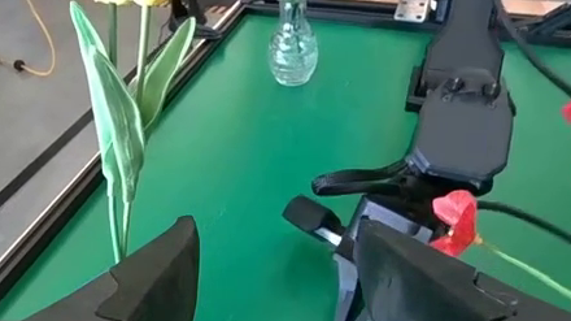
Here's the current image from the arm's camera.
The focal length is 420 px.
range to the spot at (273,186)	19.7 in
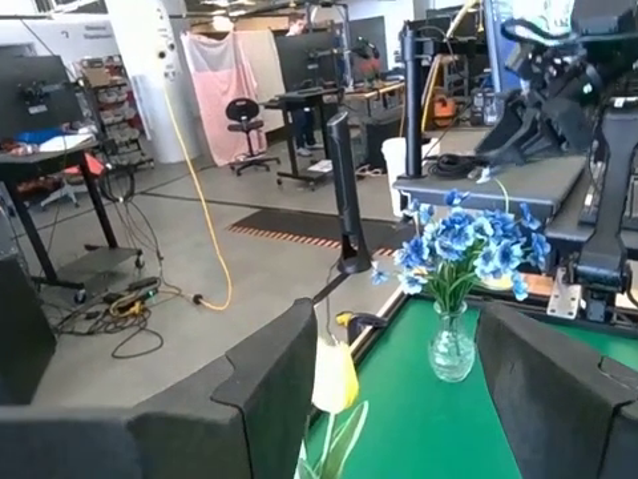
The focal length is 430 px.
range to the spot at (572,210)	41.4 in
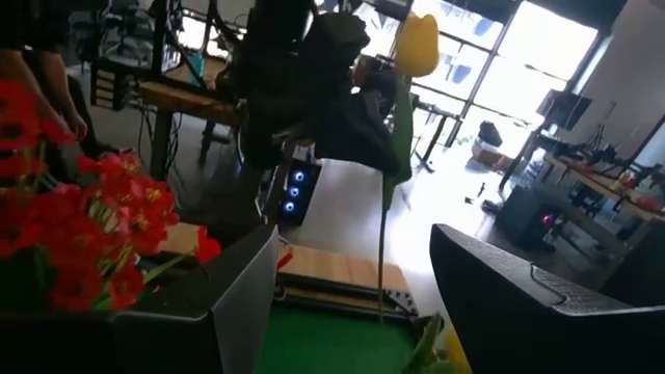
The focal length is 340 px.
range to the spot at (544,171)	134.1 in
